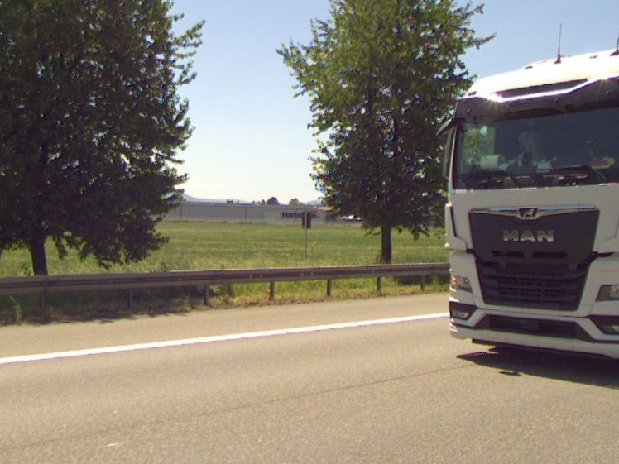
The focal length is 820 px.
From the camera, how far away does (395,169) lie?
29.7 meters

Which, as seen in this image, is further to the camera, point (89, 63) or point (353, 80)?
point (353, 80)

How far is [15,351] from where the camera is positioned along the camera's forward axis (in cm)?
969

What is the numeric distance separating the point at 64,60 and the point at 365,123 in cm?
1197

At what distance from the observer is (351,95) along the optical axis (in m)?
29.8

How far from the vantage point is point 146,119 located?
2141 cm

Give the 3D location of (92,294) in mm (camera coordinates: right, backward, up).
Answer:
(-4720, -17387, -1302)

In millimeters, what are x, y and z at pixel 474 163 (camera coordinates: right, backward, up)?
(2036, -10736, 834)

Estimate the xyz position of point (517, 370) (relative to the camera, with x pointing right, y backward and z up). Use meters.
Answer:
(2.21, -9.33, -1.45)

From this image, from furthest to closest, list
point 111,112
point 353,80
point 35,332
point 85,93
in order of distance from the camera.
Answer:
point 353,80 > point 111,112 > point 85,93 > point 35,332

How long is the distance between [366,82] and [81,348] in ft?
67.8

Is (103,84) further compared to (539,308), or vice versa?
(103,84)

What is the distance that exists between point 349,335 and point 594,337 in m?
3.52

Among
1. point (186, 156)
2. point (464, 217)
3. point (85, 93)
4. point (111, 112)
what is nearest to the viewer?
point (464, 217)

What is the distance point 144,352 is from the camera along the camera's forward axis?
990 cm

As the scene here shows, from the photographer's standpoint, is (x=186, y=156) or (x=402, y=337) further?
(x=186, y=156)

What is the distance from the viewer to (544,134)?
11302 mm

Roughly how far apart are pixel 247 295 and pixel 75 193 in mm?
5001

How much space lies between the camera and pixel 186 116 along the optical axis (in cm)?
2345

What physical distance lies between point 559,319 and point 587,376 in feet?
4.02

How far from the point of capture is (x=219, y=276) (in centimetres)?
1708

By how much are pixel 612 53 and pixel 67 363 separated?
700 cm

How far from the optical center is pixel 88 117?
62.9 feet
